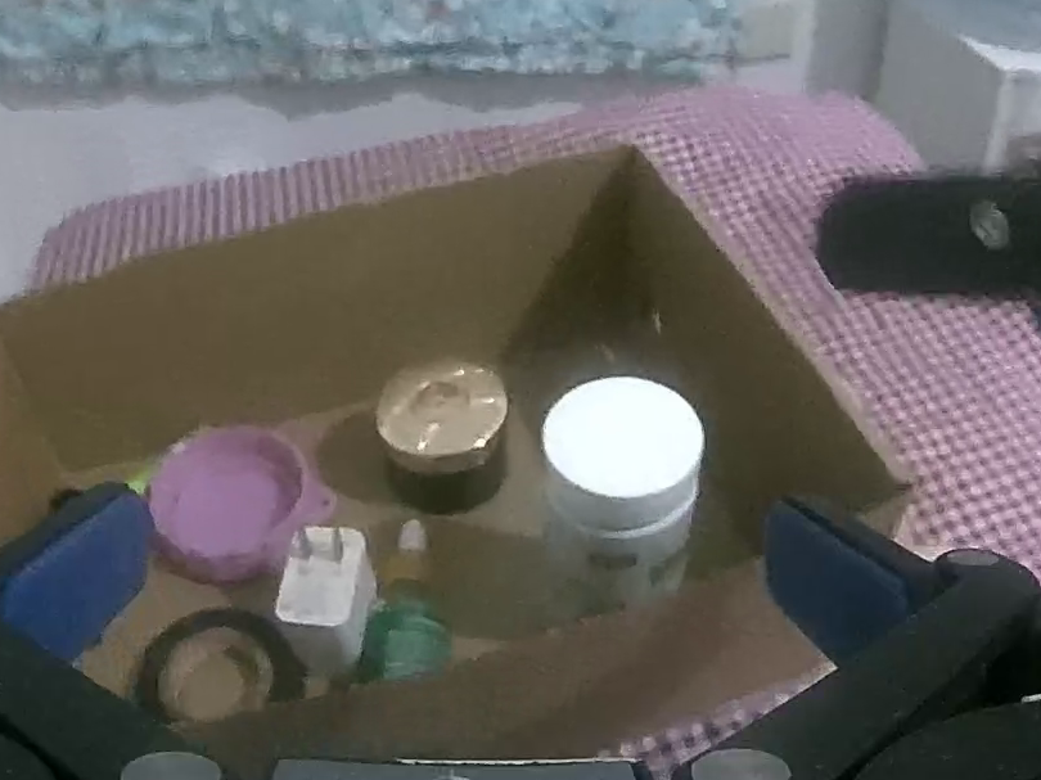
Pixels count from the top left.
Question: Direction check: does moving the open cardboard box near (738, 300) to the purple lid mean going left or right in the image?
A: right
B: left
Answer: B

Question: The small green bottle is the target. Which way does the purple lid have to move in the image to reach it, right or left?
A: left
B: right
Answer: B

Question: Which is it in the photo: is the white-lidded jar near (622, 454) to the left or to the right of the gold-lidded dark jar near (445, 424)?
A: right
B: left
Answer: A

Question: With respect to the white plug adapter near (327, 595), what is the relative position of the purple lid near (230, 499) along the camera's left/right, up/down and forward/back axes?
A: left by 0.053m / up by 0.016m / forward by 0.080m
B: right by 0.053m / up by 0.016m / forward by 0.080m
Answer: A

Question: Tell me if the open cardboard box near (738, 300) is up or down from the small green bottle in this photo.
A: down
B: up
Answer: B

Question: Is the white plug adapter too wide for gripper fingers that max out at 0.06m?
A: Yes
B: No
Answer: B

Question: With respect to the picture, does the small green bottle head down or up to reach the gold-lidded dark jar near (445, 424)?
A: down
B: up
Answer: B

